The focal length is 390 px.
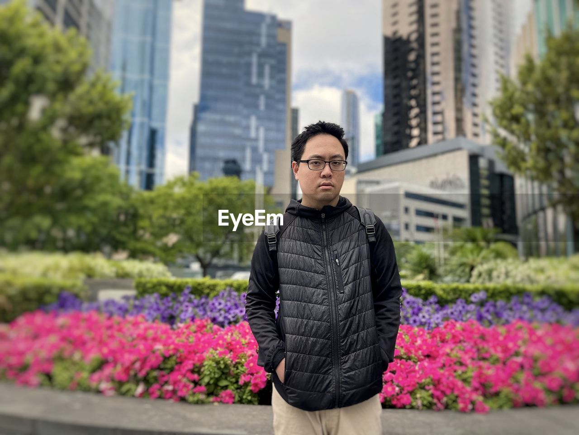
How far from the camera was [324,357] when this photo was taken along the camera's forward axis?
166cm

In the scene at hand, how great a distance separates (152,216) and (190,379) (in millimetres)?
2794

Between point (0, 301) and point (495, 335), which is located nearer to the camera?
point (0, 301)

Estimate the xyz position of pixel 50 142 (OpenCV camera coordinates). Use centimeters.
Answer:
(-184, -58, 297)

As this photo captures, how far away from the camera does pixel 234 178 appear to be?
1433 cm

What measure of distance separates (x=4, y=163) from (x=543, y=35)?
15.5 ft

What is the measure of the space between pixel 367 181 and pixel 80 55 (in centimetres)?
5433

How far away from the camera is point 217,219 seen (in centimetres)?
367

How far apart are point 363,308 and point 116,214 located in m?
3.18

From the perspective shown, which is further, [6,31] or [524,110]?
[524,110]

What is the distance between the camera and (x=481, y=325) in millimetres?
4184

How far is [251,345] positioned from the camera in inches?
131

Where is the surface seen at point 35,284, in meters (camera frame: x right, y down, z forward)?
(-1.93, 0.51, 2.94)

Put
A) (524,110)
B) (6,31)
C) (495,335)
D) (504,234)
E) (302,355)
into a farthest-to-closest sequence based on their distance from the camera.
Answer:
(504,234)
(524,110)
(495,335)
(6,31)
(302,355)

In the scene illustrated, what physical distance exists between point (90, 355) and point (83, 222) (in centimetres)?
113

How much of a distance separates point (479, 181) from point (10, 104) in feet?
214

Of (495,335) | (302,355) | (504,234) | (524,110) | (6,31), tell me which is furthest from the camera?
(504,234)

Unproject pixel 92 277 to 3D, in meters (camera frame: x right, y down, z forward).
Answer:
(-1.73, 0.52, 3.39)

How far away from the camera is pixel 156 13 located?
1041 centimetres

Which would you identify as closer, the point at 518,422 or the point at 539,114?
the point at 518,422

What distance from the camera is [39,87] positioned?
2.89 m

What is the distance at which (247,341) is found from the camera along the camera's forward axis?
3.38 metres

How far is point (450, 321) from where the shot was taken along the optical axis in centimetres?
402
